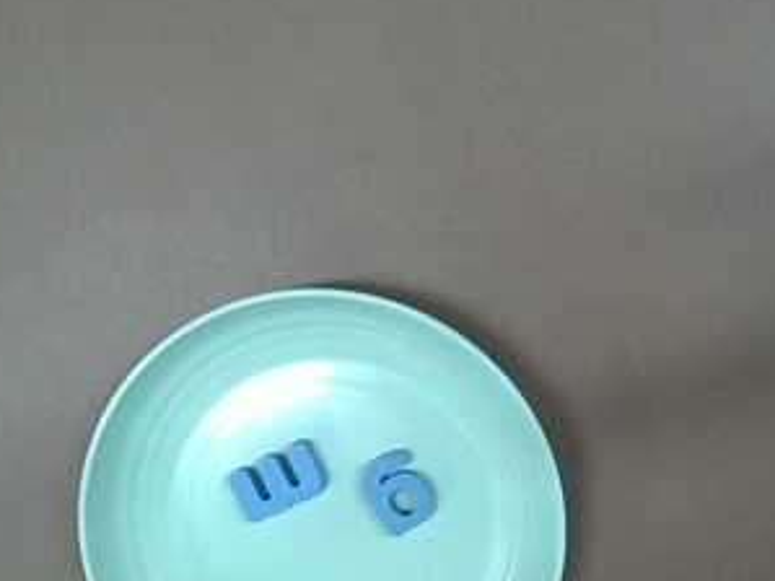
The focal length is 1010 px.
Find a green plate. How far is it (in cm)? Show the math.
Location: (322, 520)
Edge pixels: (81, 526), (563, 526)
Span in pixels = 563 − 81 = 482 px
Real span ≈ 19.8 cm
Distance = focal length × real span ÷ span in pixels = 1010 × 19.8 ÷ 482 = 41.5 cm
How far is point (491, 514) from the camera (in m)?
0.423
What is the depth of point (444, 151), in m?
0.409
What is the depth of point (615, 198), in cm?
41.0
